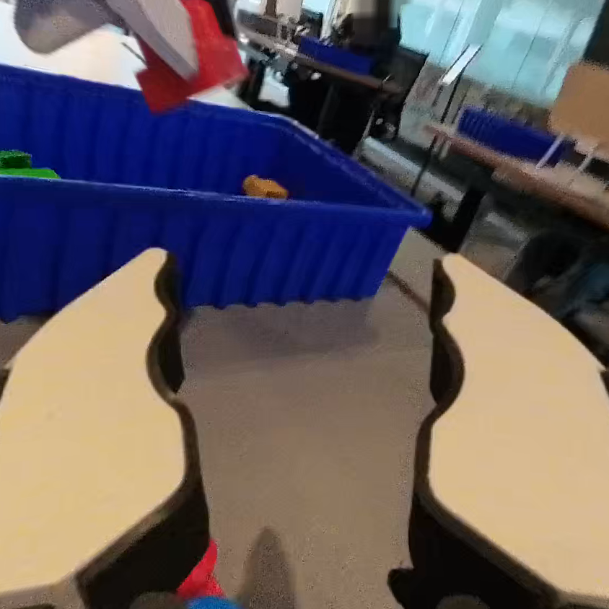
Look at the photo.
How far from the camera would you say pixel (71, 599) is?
About 2.4 inches.

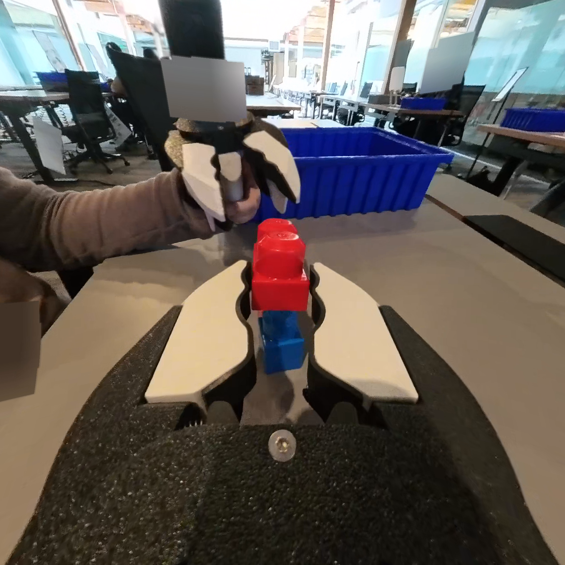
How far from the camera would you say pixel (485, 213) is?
About 18.5 inches.

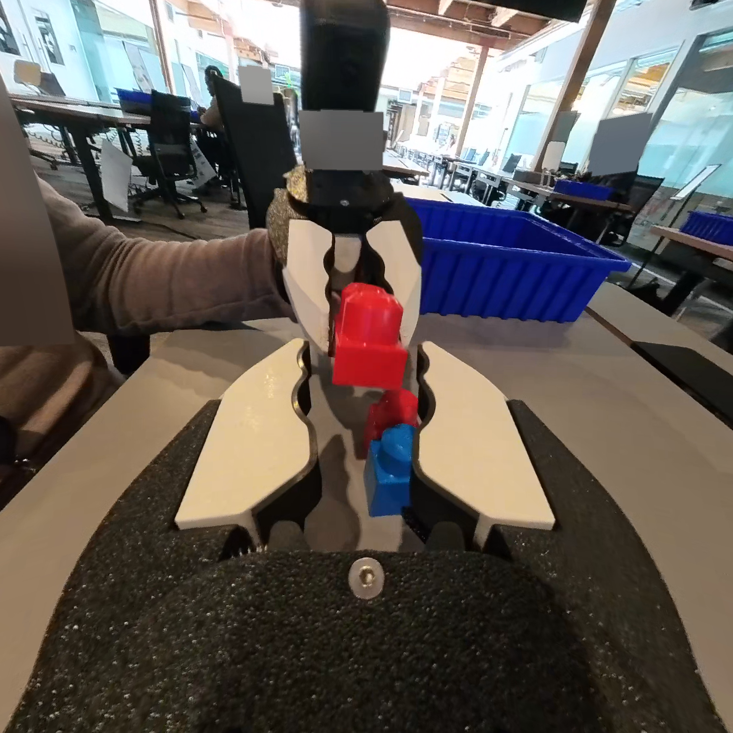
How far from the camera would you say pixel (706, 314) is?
About 119.0 inches.

